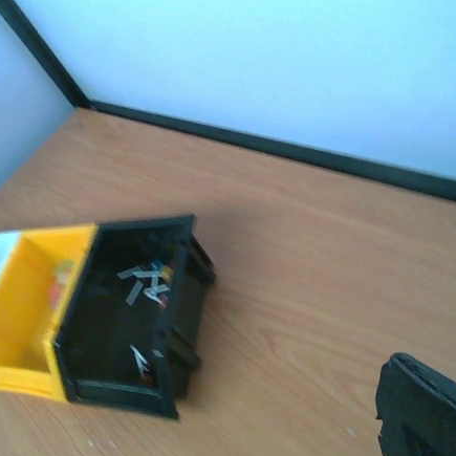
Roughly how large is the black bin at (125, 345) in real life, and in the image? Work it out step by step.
Real size ≈ 17.9 cm
Edges: (117, 407), (150, 220)
Size in pixels = √((150 - 117)² + (407 - 220)²) = 190 px
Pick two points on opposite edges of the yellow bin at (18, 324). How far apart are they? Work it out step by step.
Real size ≈ 18.1 cm
Edges: (14, 391), (43, 230)
Size in pixels = √((43 - 14)² + (391 - 230)²) = 164 px
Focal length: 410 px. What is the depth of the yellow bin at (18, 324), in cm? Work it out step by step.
Depth = focal length · real size / size in pixels = 410 · 18.1 / 164 = 45.3 cm
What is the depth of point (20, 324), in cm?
48.7
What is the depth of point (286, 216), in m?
0.449
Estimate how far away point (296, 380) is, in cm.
34.5
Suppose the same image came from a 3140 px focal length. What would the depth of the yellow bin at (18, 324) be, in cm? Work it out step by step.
Depth = focal length · real size / size in pixels = 3140 · 18.1 / 164 = 346.5 cm
